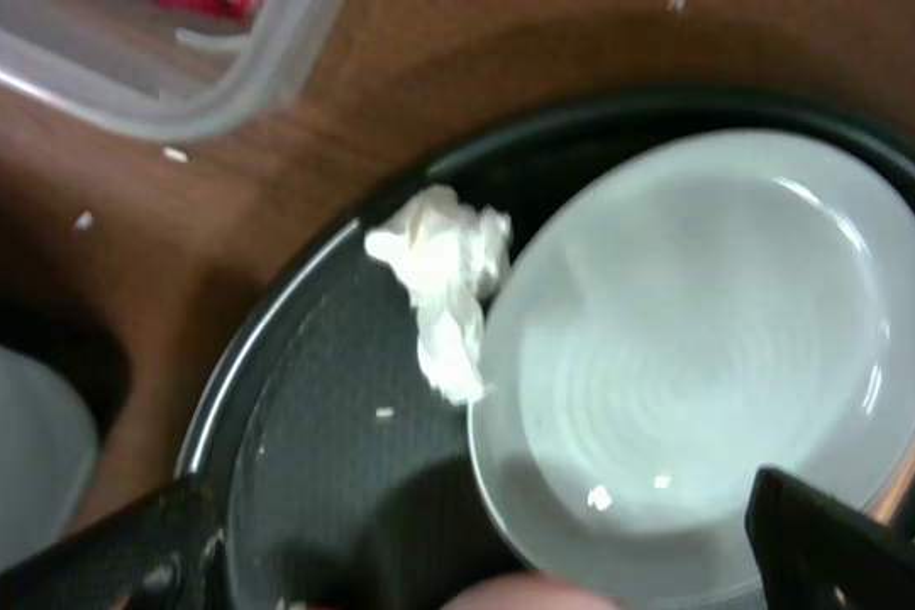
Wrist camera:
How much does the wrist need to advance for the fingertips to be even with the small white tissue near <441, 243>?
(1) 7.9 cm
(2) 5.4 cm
1
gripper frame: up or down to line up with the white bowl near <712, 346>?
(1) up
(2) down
2
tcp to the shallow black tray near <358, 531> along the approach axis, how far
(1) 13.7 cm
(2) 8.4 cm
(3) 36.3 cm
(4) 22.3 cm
2
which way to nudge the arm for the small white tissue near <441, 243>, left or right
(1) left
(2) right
1
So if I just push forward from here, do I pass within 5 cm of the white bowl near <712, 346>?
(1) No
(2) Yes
1
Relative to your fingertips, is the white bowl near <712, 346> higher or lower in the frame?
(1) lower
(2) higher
2
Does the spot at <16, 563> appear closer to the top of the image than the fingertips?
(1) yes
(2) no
2
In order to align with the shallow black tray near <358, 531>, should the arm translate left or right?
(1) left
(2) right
1
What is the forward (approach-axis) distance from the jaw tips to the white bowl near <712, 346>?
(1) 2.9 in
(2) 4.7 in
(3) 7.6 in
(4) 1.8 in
2
